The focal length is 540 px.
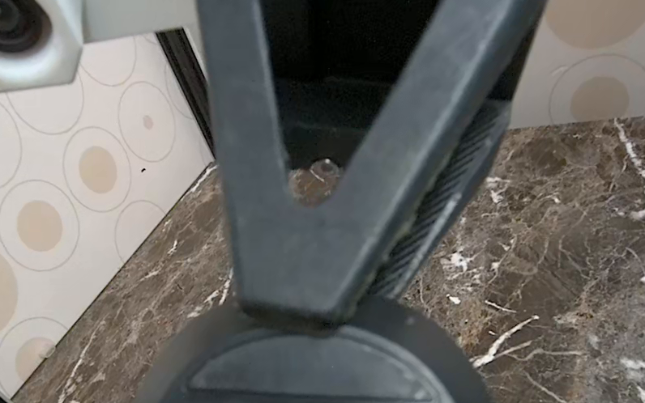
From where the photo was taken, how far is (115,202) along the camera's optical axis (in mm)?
748

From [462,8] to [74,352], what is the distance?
62.5 cm

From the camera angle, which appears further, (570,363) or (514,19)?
(570,363)

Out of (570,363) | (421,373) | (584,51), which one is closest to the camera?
(421,373)

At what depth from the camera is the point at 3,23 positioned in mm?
137

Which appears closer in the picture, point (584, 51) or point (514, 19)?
point (514, 19)

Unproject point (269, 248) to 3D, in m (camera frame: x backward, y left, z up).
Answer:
(-0.074, 0.007, -0.006)

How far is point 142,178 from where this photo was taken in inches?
31.19

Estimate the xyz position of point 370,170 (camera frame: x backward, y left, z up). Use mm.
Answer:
(-78, -6, 3)

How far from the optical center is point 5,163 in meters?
0.633

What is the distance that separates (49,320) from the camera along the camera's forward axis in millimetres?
646

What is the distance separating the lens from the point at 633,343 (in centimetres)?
37.6

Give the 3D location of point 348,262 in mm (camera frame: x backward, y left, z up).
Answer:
(-72, -3, -8)

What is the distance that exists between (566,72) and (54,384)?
656mm

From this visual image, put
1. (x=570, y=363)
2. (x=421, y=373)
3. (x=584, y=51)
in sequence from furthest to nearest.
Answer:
(x=584, y=51) → (x=570, y=363) → (x=421, y=373)

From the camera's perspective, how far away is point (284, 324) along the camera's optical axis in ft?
0.231

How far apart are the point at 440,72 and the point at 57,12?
96 millimetres

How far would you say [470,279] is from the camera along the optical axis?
477 millimetres

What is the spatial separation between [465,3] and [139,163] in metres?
0.764

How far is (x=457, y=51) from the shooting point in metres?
0.081

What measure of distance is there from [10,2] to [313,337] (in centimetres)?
11.5

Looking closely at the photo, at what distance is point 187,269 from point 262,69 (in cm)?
59.6
